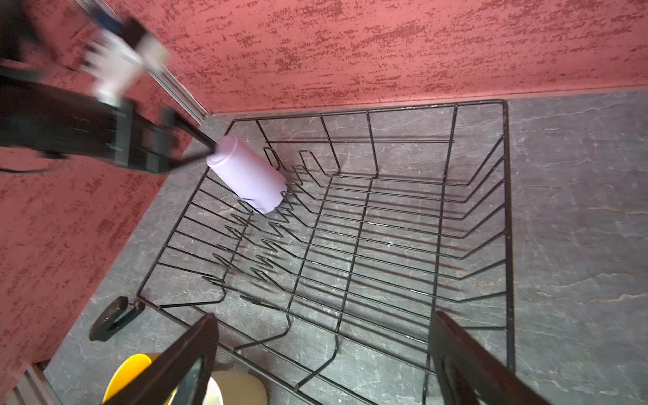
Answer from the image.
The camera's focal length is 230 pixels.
Q1. Are both of these false from the camera's view: 'the lilac tumbler is right of the gripper' and 'the gripper is left of the lilac tumbler'?
A1. yes

Q2. Camera's-eye view: which sideways move, left or right, would risk hitting the lilac tumbler?
A2. left

